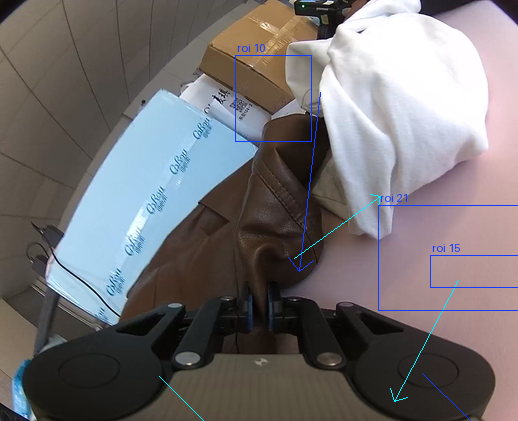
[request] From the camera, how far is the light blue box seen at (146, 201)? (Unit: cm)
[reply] 39.9 centimetres
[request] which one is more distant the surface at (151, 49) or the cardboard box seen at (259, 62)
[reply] The surface at (151, 49)
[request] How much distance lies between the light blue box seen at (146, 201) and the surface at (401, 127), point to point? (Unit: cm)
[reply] 41.0 centimetres
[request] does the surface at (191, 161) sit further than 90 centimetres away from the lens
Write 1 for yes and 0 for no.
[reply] 0
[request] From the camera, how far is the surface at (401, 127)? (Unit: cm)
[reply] 8.6 centimetres
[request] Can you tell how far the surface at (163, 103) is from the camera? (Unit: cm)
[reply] 41.1 centimetres
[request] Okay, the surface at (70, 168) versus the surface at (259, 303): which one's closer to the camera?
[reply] The surface at (259, 303)
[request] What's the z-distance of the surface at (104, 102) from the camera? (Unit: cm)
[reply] 263.4 centimetres
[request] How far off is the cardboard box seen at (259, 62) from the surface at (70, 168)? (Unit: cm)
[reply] 362.3 centimetres
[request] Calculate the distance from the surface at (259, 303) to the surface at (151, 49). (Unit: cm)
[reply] 421.1 centimetres
